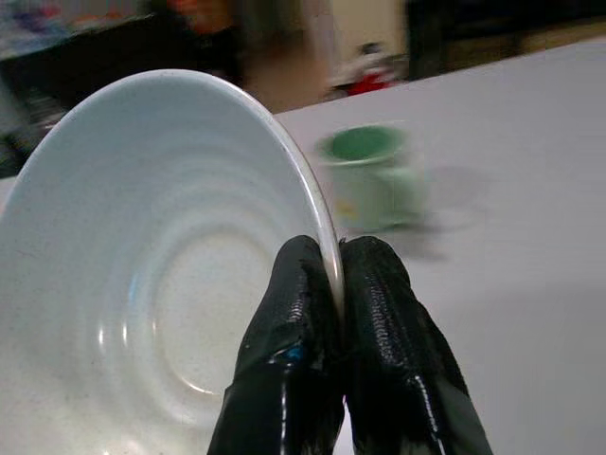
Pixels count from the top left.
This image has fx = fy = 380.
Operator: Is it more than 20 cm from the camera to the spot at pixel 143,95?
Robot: No.
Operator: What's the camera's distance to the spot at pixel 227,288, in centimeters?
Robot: 14.8 cm.
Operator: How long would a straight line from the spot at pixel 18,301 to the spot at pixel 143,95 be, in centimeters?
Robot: 10.0 cm.
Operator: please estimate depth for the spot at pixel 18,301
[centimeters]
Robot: 15.4 cm.
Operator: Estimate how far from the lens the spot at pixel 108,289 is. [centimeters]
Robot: 16.5 cm.
